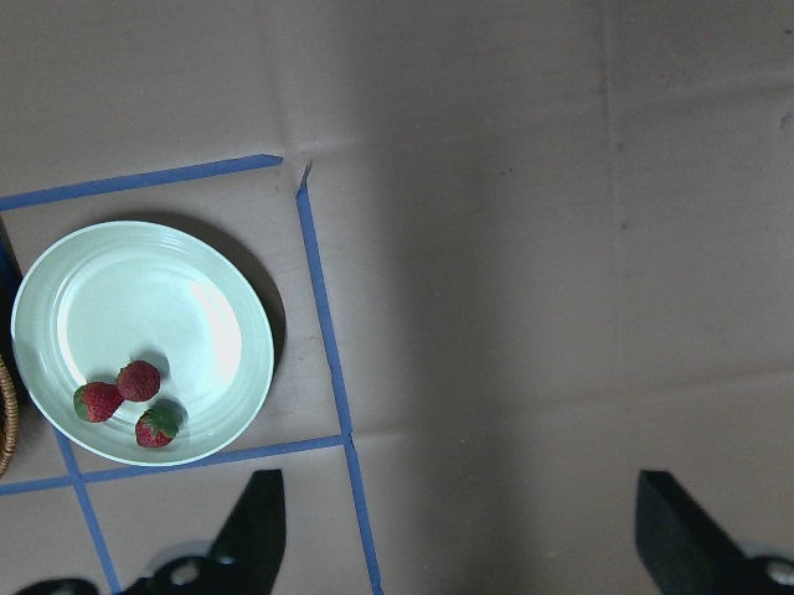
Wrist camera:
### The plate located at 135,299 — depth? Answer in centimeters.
approx. 45.4 centimeters

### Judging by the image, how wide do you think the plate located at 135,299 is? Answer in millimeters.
approx. 199 millimeters

